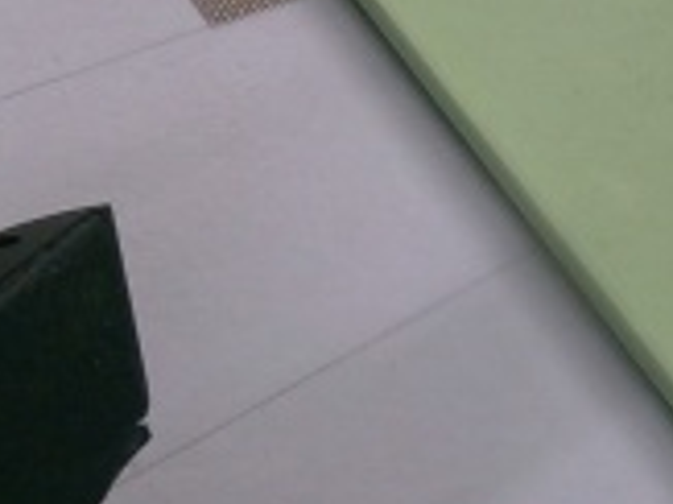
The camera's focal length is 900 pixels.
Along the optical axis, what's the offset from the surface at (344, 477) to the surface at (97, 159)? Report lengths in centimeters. 3.4 cm.
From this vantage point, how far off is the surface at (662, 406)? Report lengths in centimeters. 19.0 cm.
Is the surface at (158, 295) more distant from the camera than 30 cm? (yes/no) No.
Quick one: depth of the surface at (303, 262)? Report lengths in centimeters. 20.4 cm.
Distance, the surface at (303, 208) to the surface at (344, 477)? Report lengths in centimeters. 6.4 cm.
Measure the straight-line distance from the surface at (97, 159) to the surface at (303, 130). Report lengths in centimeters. 4.6 cm.
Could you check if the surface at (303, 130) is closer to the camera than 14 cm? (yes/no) No.
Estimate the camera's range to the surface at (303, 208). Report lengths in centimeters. 21.1 cm.
